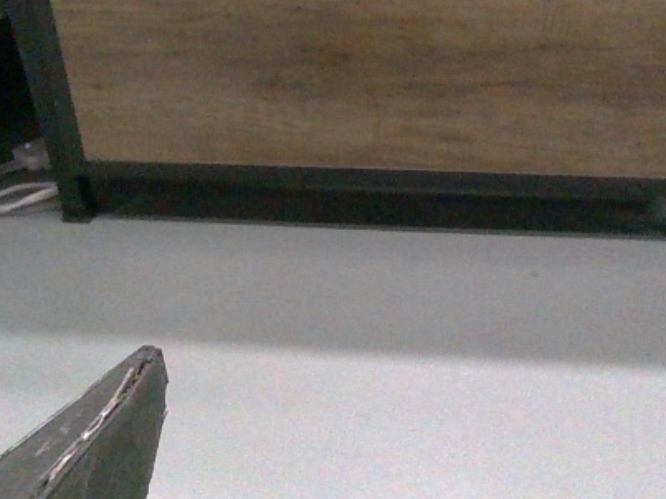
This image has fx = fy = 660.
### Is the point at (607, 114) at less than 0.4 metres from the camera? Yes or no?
No.

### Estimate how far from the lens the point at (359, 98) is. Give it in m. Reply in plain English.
1.001 metres.

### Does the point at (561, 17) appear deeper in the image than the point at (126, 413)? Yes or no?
Yes.

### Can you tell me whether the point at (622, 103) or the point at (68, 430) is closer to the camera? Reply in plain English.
I'd say the point at (68, 430).

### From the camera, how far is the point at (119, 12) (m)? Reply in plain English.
The depth is 0.980 metres.

